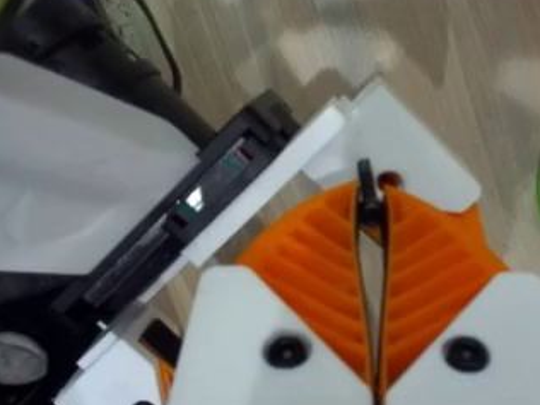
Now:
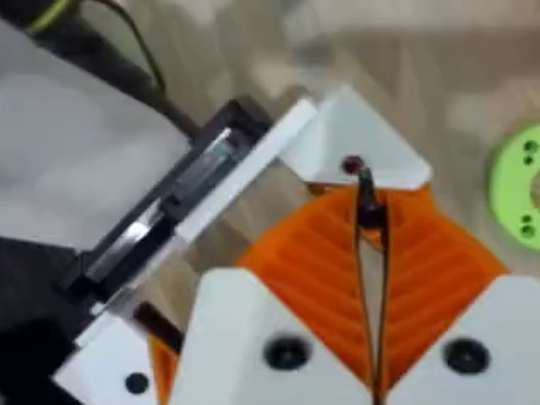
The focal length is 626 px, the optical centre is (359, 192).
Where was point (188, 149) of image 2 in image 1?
[196, 162]
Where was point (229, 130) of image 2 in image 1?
[243, 141]
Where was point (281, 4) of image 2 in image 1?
out of view
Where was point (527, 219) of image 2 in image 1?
out of view
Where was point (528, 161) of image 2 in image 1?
out of view
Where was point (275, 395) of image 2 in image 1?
on the gripper
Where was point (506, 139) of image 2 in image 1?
out of view
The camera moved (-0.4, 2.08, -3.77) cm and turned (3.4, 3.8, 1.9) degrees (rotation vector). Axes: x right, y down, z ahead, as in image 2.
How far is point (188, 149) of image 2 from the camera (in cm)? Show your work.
Same point in image 1: (196, 162)
Lens distortion: small
With the camera's turn undone = (196, 162) rotated by (-3.4, -3.8, -1.9) degrees = (151, 205)
Disparity in y = 205 − 149 = 56 px
Pixels from centre = 205 − 192 = 13 px
Depth = (focal length × move down − pixels from centre × move ahead) / disparity = (626 × 2.08 − 13 × (-3.77)) / 56 = (1302.08 − (-49.01)) / 56 = 1351.09 / 56 = 24.1 cm
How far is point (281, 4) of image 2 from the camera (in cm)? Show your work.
Same point in image 1: out of view, so can't triangulate
Depth by eye ≈ 39.8 cm
